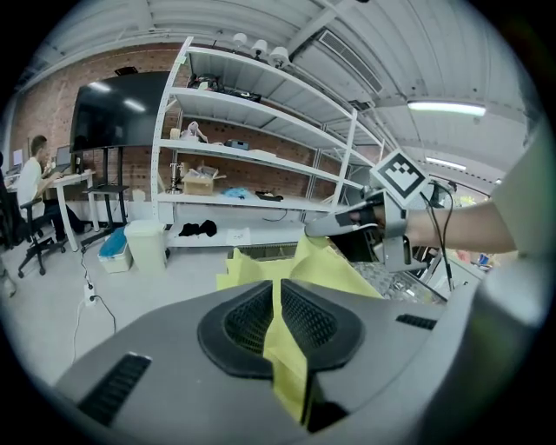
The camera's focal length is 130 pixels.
5 feet: is pixel 162,195 farther than that from the camera? Answer: No
Range to pixel 171,296? Answer: The distance from the camera to pixel 171,296 is 2.3 feet.
Which is more close to camera, pixel 281,194 or pixel 204,218? Answer: From the camera's viewpoint, the closer of pixel 281,194 and pixel 204,218 is pixel 204,218.
camera distance: pixel 228,232 less than pixel 265,172? Answer: Yes
I'd like the distance from the camera to pixel 286,168. Answer: The depth at pixel 286,168 is 6.1 feet.
